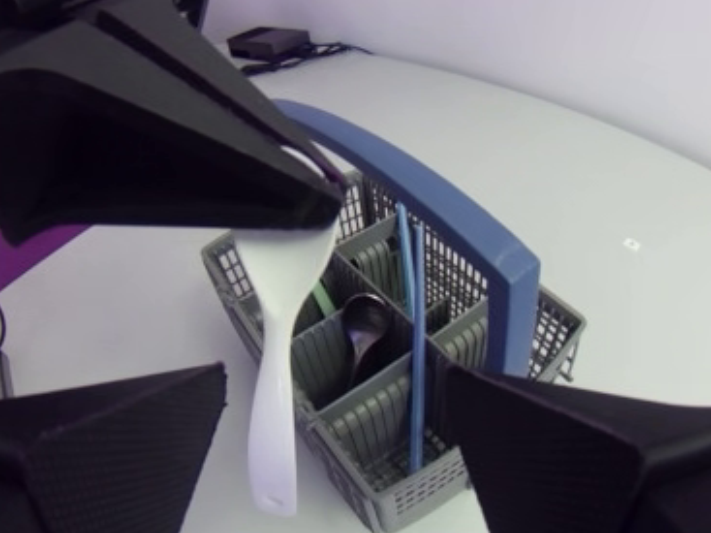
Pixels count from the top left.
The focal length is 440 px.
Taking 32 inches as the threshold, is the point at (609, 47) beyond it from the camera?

No.

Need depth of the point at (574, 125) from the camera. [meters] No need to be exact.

Approx. 0.60 meters.

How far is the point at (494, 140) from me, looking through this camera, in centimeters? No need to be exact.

Approx. 59 centimeters.

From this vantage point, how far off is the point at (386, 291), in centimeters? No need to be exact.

Approx. 35 centimeters.

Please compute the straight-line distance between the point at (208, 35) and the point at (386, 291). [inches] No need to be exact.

Approx. 63 inches.

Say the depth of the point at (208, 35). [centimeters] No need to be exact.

Approx. 151 centimeters.

